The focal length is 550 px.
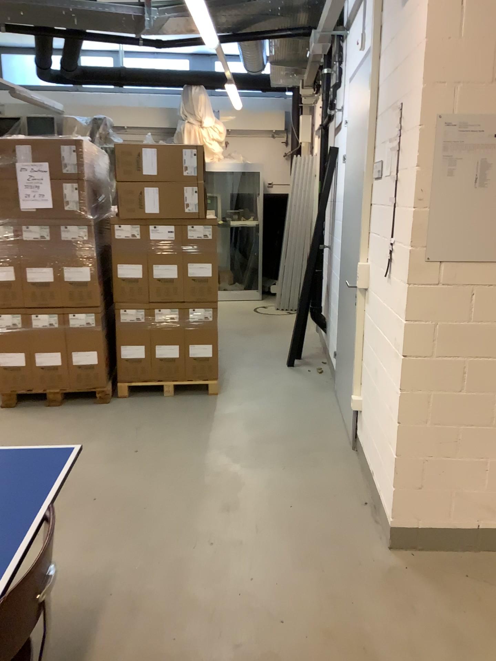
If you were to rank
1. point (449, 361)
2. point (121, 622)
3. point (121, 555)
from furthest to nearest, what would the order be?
point (121, 555) → point (449, 361) → point (121, 622)

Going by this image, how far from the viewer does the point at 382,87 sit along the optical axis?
2.76 m

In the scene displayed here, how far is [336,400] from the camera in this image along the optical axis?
4160 millimetres

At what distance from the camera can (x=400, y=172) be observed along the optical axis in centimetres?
231

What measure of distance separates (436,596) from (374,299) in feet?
4.60

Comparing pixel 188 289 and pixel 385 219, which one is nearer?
pixel 385 219

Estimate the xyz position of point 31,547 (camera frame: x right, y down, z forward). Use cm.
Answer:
(-48, 50, 123)

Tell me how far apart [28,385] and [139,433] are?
39.5 inches

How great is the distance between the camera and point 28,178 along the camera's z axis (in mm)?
3771

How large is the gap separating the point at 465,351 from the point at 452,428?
344 millimetres

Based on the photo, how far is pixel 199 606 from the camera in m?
2.10

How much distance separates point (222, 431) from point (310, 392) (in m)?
1.01

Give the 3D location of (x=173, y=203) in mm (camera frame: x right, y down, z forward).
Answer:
(-535, -864, 3988)

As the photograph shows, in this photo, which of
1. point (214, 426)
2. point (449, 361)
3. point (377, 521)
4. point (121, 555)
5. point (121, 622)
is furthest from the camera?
point (214, 426)

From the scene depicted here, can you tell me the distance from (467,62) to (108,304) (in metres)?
2.84

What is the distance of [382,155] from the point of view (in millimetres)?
2801

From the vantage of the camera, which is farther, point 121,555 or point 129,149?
point 129,149

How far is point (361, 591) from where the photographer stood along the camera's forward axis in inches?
85.9

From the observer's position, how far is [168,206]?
3.99 meters

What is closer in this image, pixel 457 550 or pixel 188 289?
pixel 457 550

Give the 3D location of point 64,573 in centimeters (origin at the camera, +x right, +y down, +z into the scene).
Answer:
(-75, 103, 227)

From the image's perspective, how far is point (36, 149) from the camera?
372 cm

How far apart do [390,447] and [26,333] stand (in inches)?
107
